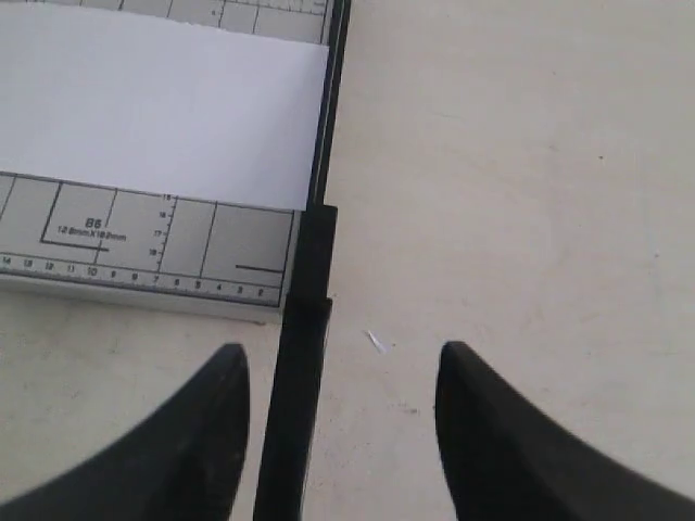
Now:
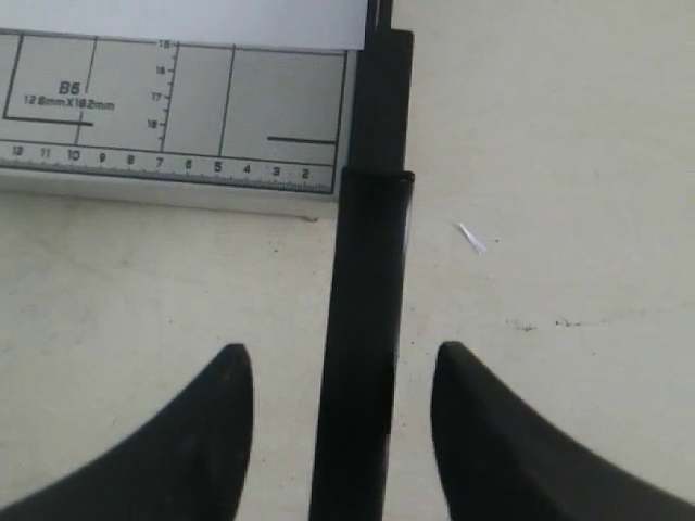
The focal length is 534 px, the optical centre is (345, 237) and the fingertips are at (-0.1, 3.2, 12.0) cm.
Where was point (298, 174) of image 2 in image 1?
[255, 292]
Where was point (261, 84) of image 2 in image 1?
[233, 229]
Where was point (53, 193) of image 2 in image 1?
[64, 296]
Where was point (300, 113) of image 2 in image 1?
[259, 250]
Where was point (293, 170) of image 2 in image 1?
[252, 290]
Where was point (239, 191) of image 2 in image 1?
[210, 302]
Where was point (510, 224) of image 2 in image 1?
[403, 333]
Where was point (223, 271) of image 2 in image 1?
[189, 361]
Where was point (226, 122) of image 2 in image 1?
[206, 253]
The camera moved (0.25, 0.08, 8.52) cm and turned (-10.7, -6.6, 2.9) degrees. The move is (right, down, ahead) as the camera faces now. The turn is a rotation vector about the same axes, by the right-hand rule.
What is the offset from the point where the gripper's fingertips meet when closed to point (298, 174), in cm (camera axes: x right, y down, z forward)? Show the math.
In image 1: (255, 292)
Lens distortion: small
Corrected for the turn = (255, 292) rotated by (10.7, 6.6, -2.9) degrees = (318, 195)
Disparity in y = 195 - 174 = 21 px
Pixels from centre = 195 - 237 = -42 px
Depth = (focal length × move down - pixels from centre × move ahead) / disparity = (534 × 0.08 - (-42) × 8.52) / 21 = (42.72 - (-357.84)) / 21 = 400.56 / 21 = 19.1 cm
Right of the camera = (x - centre x) × depth / focal length = (298 - 345) × 19.1 / 534 = -1.7 cm
Down from the camera = (y - centre y) × depth / focal length = (174 - 237) × 19.1 / 534 = -2.3 cm
From the fingertips = (right, down, depth) - fingertips = (-1.7, -2.3, 19.1) - (-0.1, 3.2, 12.0) = (-1.6, -5.5, 7.1) cm
Between the fingers? no
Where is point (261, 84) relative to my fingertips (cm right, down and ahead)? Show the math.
In image 1: (233, 229)
Lens distortion: small
Corrected for the turn = (233, 229) rotated by (10.7, 6.6, -2.9) degrees = (292, 133)
Disparity in y = 133 - 84 = 49 px
Pixels from centre = 133 - 237 = -104 px
Depth = (focal length × move down - pixels from centre × move ahead) / disparity = (534 × 0.08 - (-104) × 8.52) / 49 = (42.72 - (-886.08)) / 49 = 928.8 / 49 = 19.0 cm
Right of the camera = (x - centre x) × depth / focal length = (261 - 345) × 19.0 / 534 = -3.0 cm
Down from the camera = (y - centre y) × depth / focal length = (84 - 237) × 19.0 / 534 = -5.4 cm
From the fingertips = (right, down, depth) - fingertips = (-3.0, -5.4, 19.0) - (-0.1, 3.2, 12.0) = (-2.9, -8.6, 7.0) cm
Between the fingers? no
